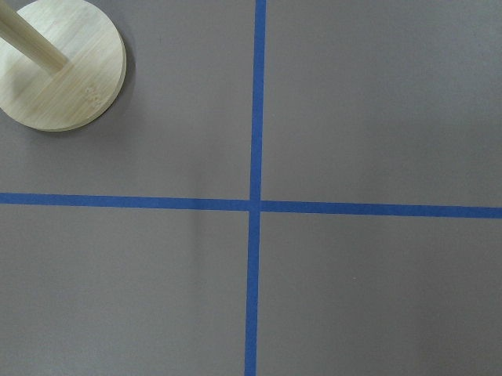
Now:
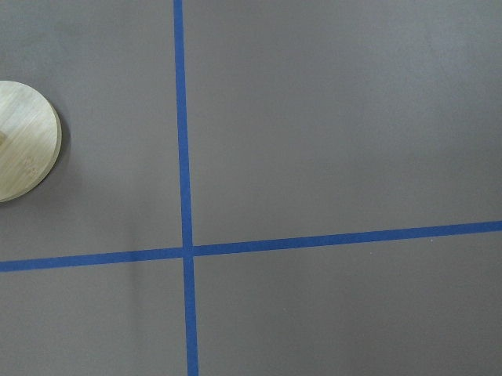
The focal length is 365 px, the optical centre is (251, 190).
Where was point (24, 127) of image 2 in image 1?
[88, 51]
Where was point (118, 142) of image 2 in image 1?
[187, 77]
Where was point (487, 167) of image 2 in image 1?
out of view
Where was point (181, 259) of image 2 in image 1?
[247, 213]
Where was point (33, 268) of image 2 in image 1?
[90, 205]
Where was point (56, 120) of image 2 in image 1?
[122, 46]
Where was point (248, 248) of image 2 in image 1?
[320, 209]
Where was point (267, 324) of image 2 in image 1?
[334, 292]
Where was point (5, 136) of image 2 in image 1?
[66, 59]
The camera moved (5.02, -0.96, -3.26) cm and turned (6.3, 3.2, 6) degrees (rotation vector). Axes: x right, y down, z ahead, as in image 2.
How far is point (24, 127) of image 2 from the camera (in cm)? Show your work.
Match in image 1: (88, 51)
Lens distortion: small
Without the rotation = (88, 51) rotated by (-6.3, -3.2, -6) degrees = (57, 111)
Disparity in x = 57 - 24 = 33 px
Pixels from centre = 57 - 251 = -194 px
Depth = (focal length * move right - pixels from centre * move ahead) / disparity = (365 * 5.02 - (-194) * (-3.26)) / 33 = (1832.3 - 632.44) / 33 = 1199.86 / 33 = 36.4 cm
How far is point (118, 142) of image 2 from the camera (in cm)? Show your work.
Match in image 1: (187, 77)
Lens distortion: small
Without the rotation = (187, 77) rotated by (-6.3, -3.2, -6) degrees = (158, 127)
Disparity in x = 158 - 118 = 40 px
Pixels from centre = 158 - 251 = -93 px
Depth = (focal length * move right - pixels from centre * move ahead) / disparity = (365 * 5.02 - (-93) * (-3.26)) / 40 = (1832.3 - 303.18) / 40 = 1529.12 / 40 = 38.2 cm
